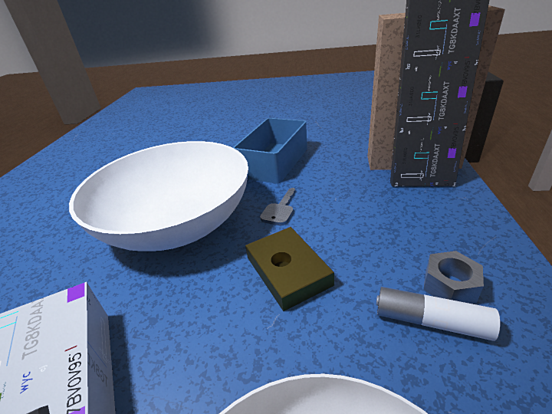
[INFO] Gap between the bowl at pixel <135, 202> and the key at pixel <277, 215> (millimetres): 25
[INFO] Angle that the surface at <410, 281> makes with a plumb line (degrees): 90
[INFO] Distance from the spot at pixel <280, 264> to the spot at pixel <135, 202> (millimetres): 173
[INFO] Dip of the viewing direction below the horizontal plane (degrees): 35
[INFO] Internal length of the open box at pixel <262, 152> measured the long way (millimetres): 88
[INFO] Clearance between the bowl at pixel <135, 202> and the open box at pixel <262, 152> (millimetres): 18
